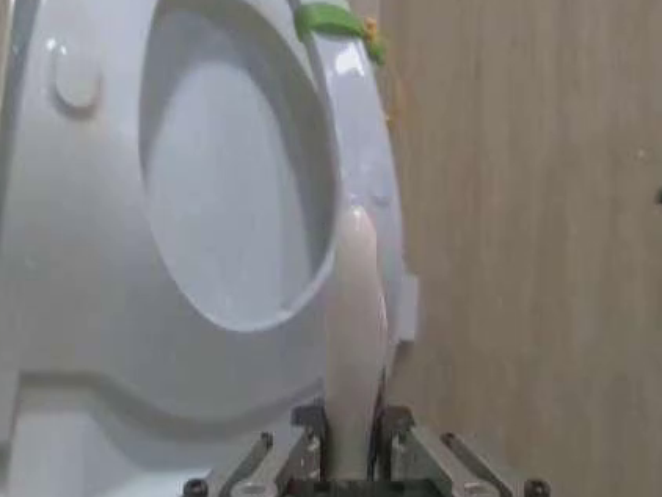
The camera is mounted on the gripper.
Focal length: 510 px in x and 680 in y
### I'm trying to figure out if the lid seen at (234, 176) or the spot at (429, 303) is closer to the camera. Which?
The lid seen at (234, 176)

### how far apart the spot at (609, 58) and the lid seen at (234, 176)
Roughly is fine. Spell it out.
Fifty-six centimetres

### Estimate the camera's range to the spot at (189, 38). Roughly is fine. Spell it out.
Fifty-five centimetres

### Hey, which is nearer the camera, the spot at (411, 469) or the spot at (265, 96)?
The spot at (411, 469)

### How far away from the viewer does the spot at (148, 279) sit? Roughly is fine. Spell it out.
Forty-one centimetres

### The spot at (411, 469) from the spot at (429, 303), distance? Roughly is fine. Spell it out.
Seventy-nine centimetres

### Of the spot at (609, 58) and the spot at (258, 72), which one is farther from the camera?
The spot at (609, 58)

